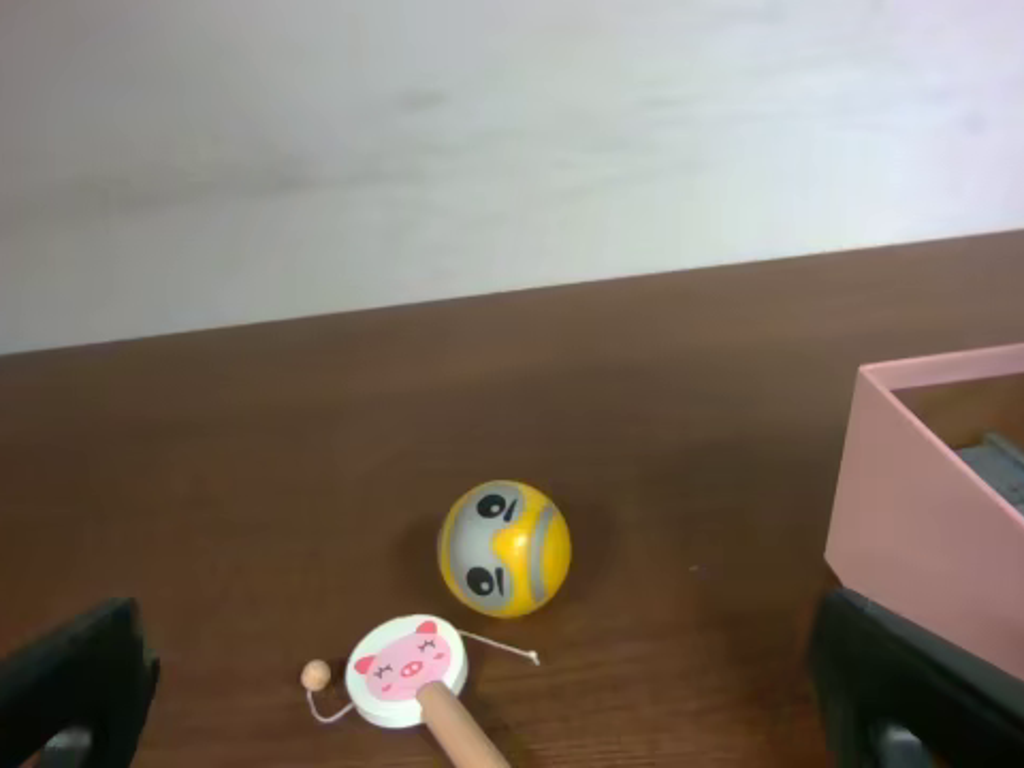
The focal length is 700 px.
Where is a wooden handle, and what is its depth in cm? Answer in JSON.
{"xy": [449, 715], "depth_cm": 25.9}
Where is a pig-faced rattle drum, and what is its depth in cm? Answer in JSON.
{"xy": [406, 668], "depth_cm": 28.1}
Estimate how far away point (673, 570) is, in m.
0.323
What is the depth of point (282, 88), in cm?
55.1
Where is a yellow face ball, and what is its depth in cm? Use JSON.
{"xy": [506, 532], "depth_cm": 28.1}
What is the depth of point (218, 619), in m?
0.332
